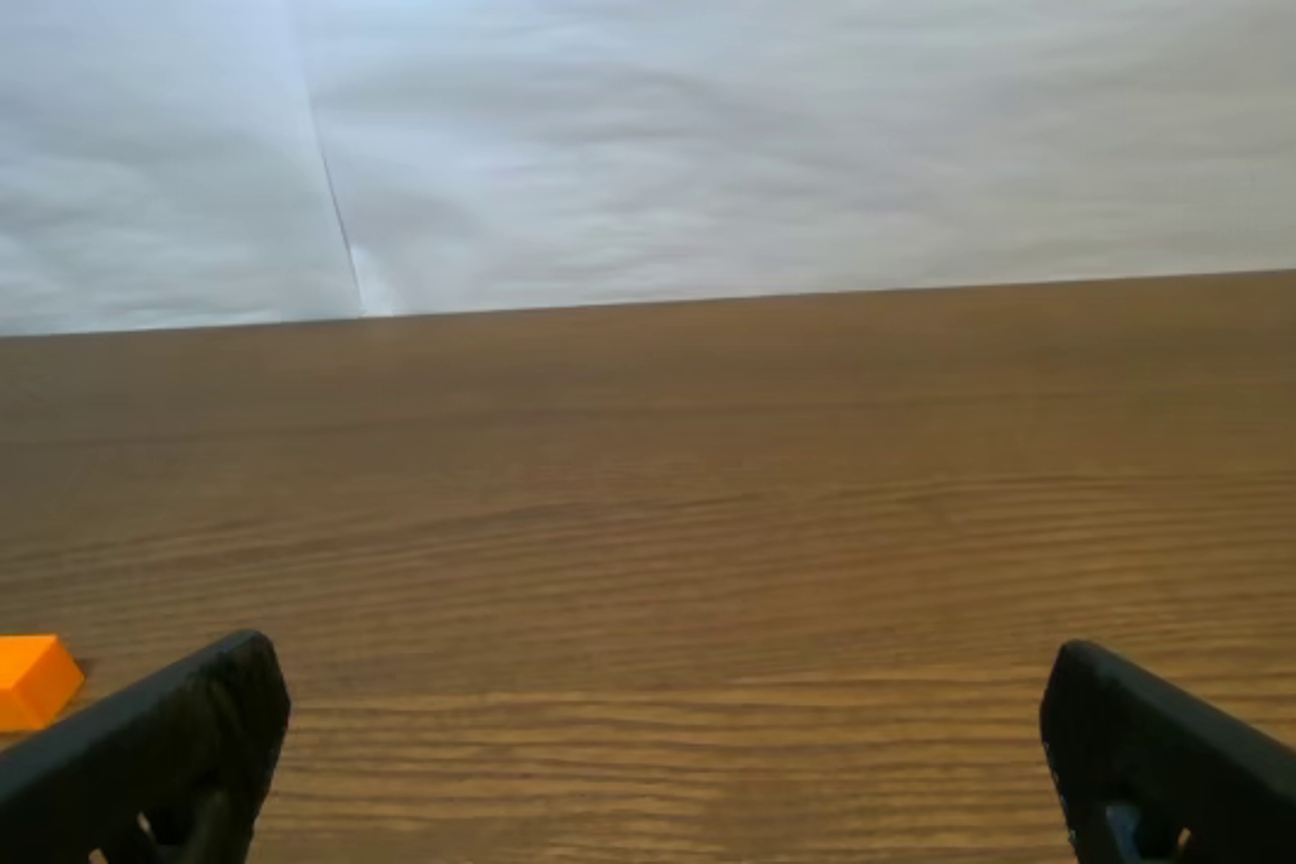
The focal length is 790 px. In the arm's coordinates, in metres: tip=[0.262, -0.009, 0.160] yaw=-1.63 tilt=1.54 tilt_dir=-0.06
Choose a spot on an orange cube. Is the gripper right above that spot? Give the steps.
Orange cube: at (10, 687)
Spot straight below the gripper: below the picture
Error right in the picture ≈ -0.256 m
Error up in the picture ≈ 0.133 m
Picture right, in the arm's axes = (cos(yaw), sin(yaw)) = (cos(-1.63), sin(-1.63)) = (-0.059, -0.998)
Picture up, in the arm's axes = (-sin(yaw), cos(yaw)) = (0.998, -0.059)
Move = error right × picture right + error up × picture up = -0.256 × (-0.059, -0.998) + 0.133 × (0.998, -0.059) = (0.148, 0.248) m
New position = tip + move = (0.262, -0.009) + (0.148, 0.248) = (0.410, 0.239) m
Length of the move = √(0.148² + 0.248²) = 0.289 m
Lined up (within 0.02 m)? 0.289 ≥ 0.02, so no
